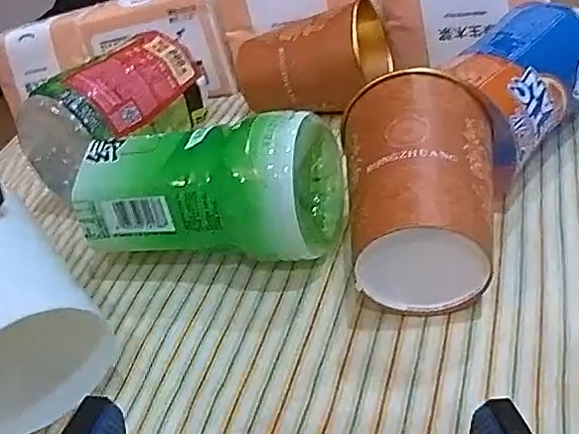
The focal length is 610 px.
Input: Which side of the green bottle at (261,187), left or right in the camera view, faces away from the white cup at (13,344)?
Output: right
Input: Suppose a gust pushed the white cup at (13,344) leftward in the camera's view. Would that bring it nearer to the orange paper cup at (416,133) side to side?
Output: no
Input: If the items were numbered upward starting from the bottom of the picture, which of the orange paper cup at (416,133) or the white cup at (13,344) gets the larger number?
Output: the orange paper cup
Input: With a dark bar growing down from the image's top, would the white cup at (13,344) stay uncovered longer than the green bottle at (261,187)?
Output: yes
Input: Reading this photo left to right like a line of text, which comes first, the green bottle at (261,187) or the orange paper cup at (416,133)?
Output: the green bottle
